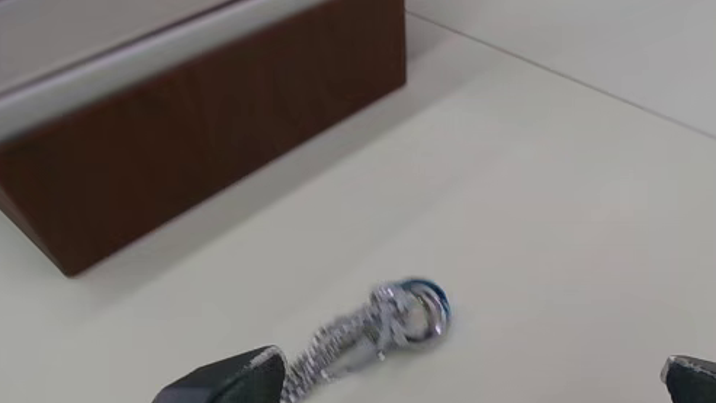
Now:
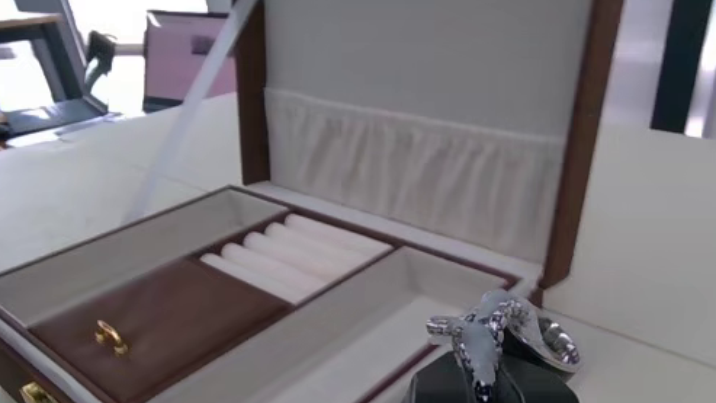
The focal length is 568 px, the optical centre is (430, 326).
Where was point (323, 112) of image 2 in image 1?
out of view
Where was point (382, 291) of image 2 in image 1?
out of view
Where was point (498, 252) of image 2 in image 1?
out of view
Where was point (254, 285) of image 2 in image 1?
out of view
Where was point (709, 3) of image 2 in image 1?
out of view
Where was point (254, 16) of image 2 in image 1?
out of view
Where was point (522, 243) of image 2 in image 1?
out of view
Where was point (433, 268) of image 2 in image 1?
out of view
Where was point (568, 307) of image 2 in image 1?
[476, 29]
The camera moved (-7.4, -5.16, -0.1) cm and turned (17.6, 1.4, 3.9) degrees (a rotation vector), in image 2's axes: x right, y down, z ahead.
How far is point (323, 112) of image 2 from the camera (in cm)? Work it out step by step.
In image 1: out of view, so can't triangulate
Depth ≈ 33.6 cm
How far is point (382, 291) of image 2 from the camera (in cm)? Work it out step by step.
In image 1: out of view, so can't triangulate
Depth ≈ 27.3 cm
